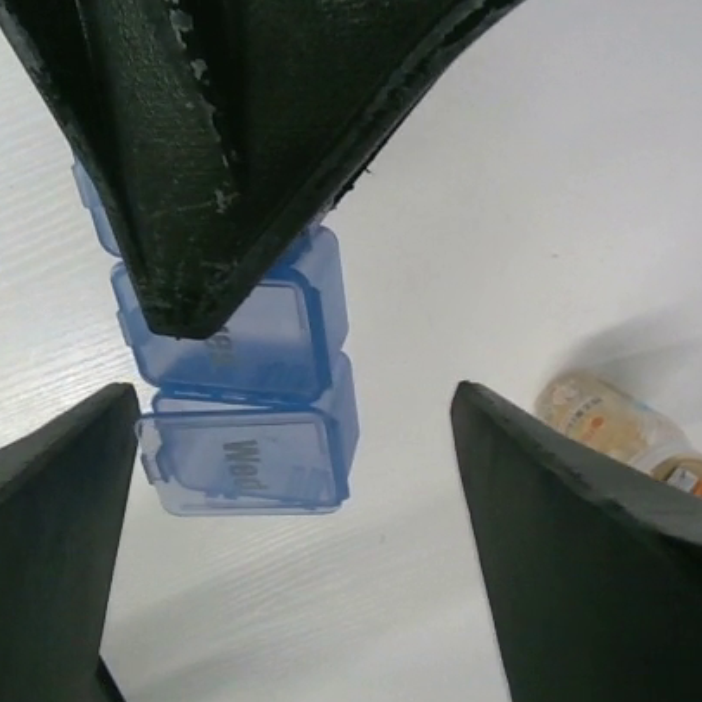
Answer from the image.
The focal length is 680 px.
Query: The blue pill box seen at (275, 350): nearer than 0.06 metres to the end effector's fingertips?
Result: Yes.
